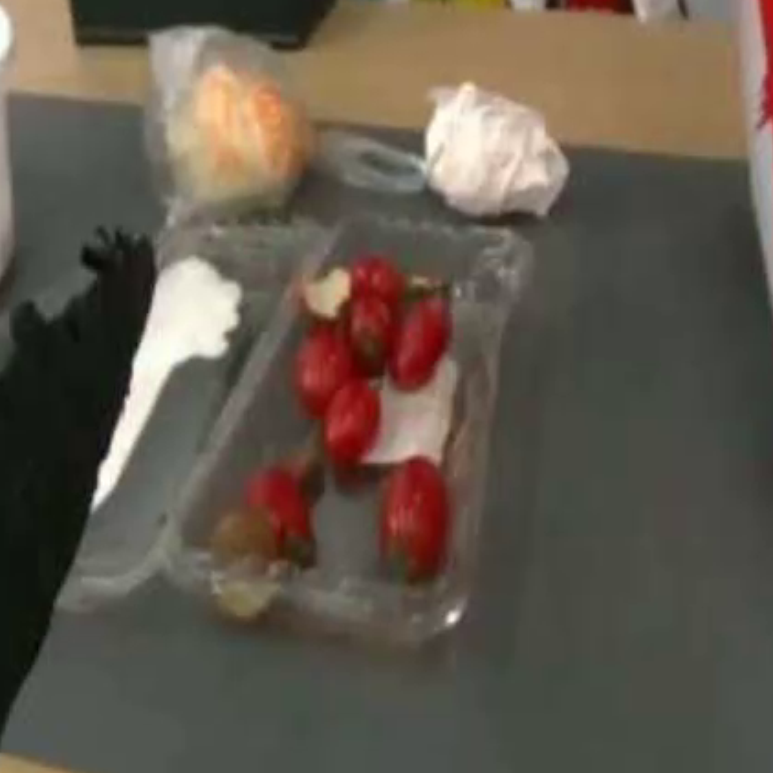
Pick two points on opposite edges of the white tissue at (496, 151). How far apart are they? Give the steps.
Actual size ≈ 8.1 cm
Edges: (425, 151), (561, 151)
Size in pixels = 561 - 425 = 136 px
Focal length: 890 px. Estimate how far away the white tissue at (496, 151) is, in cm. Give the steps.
Distance from the camera = focal length * actual size / size in pixels = 890 * 8.1 / 136 = 53.0 cm
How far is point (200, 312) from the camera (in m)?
0.433
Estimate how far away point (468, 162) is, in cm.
51.4
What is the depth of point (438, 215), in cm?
53.8
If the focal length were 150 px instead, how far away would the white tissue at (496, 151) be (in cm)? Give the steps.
Distance from the camera = focal length * actual size / size in pixels = 150 * 8.1 / 136 = 8.9 cm
